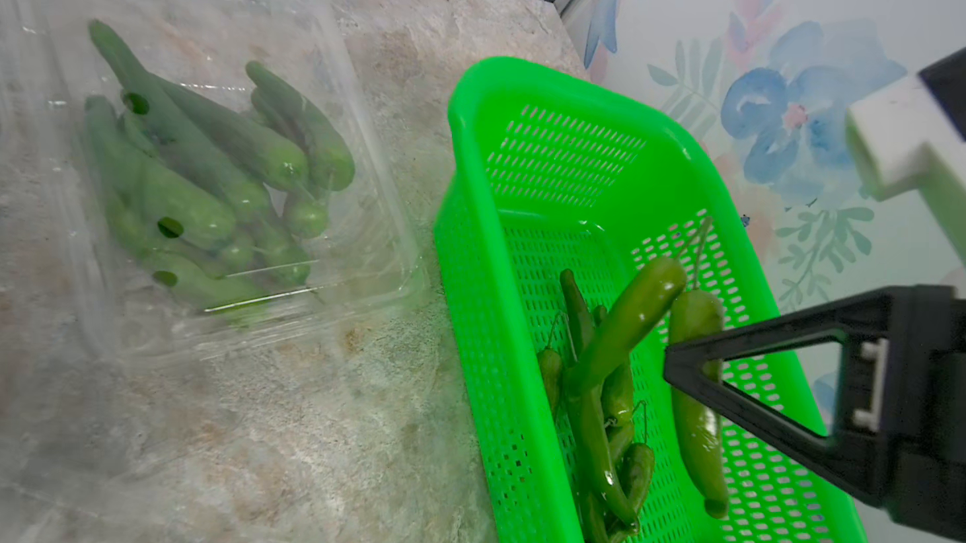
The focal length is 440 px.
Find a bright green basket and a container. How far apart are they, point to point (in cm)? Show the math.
Bright green basket: pixel (584, 185), depth ≈ 36.8 cm
Container: pixel (201, 18), depth ≈ 26.3 cm
Difference in the image plane ≈ 26.1 cm
Depth difference = 36.8 - 26.3 = 10.5 cm
Total distance = sqrt(difference in the image plane^2 + depth difference^2) = sqrt(26.1^2 + 10.5^2) = 28.1 cm
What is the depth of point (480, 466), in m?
0.267
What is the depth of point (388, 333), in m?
0.262
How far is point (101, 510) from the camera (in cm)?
17.2
